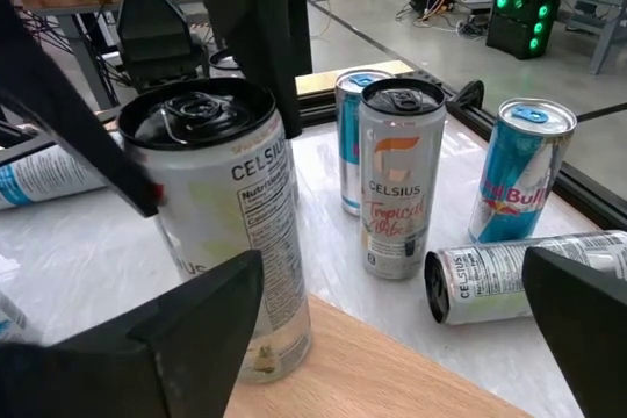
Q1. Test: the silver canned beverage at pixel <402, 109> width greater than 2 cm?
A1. yes

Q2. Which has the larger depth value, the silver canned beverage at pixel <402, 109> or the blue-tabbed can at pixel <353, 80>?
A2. the blue-tabbed can

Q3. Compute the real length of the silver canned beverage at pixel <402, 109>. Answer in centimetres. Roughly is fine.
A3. 16 cm

